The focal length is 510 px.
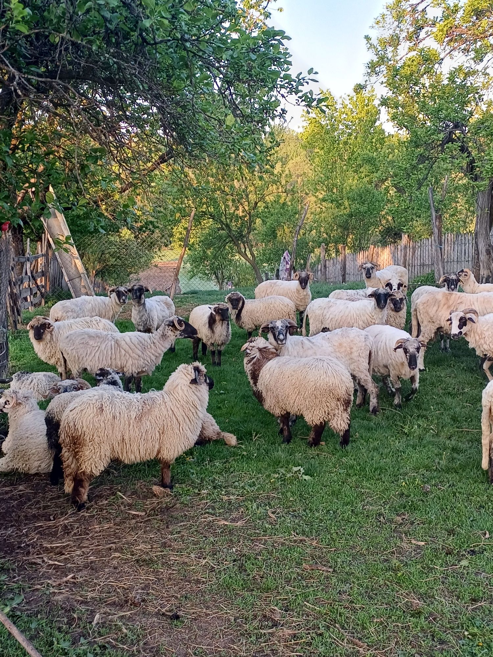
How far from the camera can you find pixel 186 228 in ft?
72.9

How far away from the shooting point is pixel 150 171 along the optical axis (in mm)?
5312

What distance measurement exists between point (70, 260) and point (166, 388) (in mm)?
6760

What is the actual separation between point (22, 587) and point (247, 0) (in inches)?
342

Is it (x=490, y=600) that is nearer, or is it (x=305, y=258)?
(x=490, y=600)

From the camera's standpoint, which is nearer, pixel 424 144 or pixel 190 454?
pixel 190 454

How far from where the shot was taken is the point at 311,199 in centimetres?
2917

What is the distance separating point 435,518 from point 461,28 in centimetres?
1458

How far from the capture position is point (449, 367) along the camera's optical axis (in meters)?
9.12

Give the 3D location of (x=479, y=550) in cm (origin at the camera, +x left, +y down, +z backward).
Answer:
(-181, 172, -395)

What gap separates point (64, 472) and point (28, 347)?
6.91 m

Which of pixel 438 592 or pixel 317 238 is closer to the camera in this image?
pixel 438 592

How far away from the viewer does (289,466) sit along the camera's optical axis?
217 inches

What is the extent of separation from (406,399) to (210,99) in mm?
4957

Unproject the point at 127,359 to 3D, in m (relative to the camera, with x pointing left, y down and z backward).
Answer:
(1.75, 0.45, -7.48)

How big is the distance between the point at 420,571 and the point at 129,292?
783 centimetres

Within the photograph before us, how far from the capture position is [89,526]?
4453 mm

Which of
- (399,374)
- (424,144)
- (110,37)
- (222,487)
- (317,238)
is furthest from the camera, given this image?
(317,238)

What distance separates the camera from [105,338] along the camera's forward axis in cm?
759

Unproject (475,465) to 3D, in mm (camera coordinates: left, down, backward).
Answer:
(-2431, 1455, -5387)

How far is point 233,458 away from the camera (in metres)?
5.80

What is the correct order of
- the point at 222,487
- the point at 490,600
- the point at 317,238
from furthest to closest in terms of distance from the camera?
the point at 317,238 → the point at 222,487 → the point at 490,600

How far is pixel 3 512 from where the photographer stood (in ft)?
15.3
